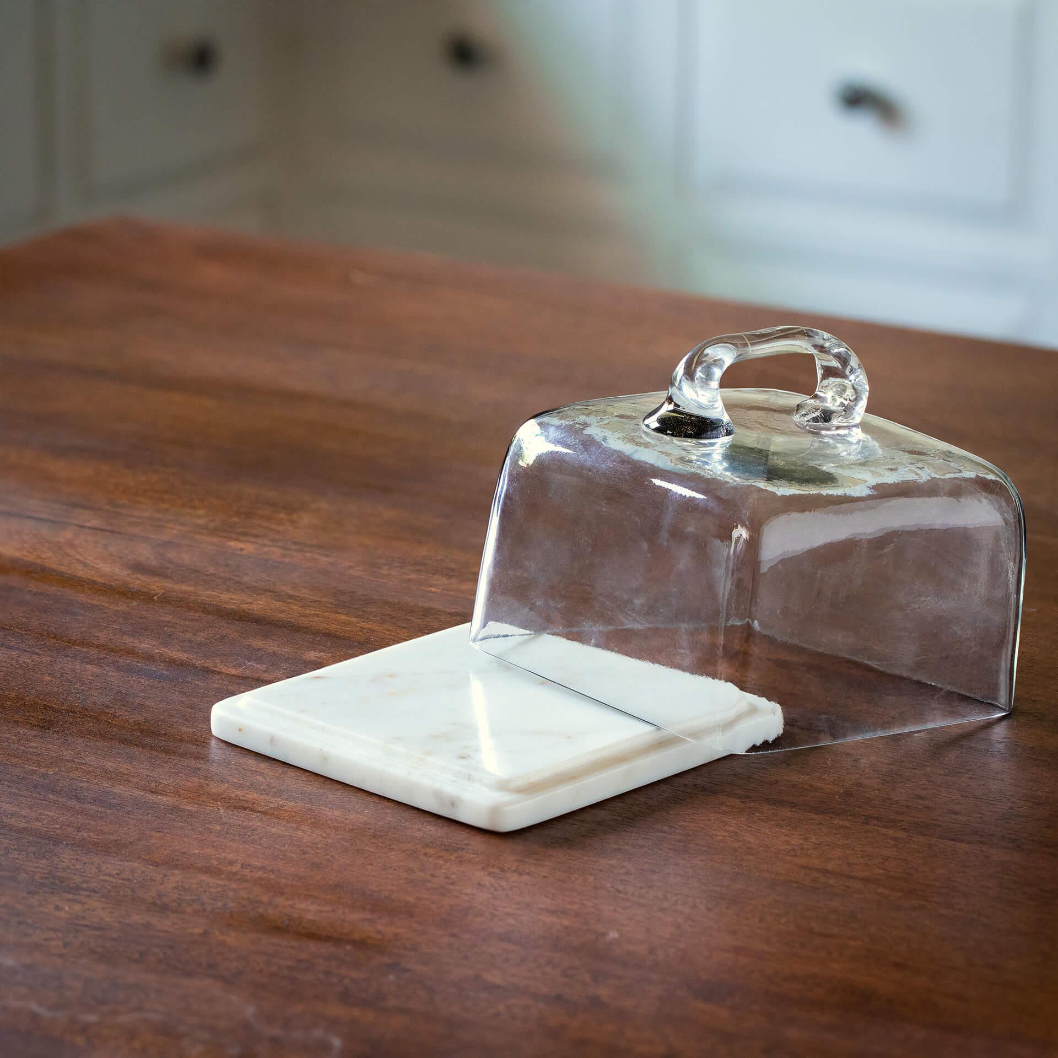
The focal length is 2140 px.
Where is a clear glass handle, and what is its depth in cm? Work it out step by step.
Position in the image: (726, 350)
Endpoints: (643, 418), (863, 371)
Apparent size = √((863 - 643)² + (418 - 371)²) = 225 px
Physical size ≈ 8.3 cm
Distance = focal length · physical size / apparent size = 2140 · 8.3 / 225 = 78.9 cm
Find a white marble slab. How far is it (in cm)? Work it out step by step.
Position in the image: (474, 734)
Endpoints: (211, 717), (770, 739)
Apparent size = √((770 - 211)² + (739 - 717)²) = 559 px
Physical size ≈ 19.2 cm
Distance = focal length · physical size / apparent size = 2140 · 19.2 / 559 = 73.5 cm
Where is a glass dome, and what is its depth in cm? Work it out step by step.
Position in the image: (754, 555)
Endpoints: (492, 522), (1021, 585)
Apparent size = √((1021 - 492)² + (585 - 522)²) = 533 px
Physical size ≈ 19.1 cm
Distance = focal length · physical size / apparent size = 2140 · 19.1 / 533 = 76.7 cm
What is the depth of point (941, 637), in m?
0.78
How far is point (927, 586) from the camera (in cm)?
76.9
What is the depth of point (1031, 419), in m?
1.16
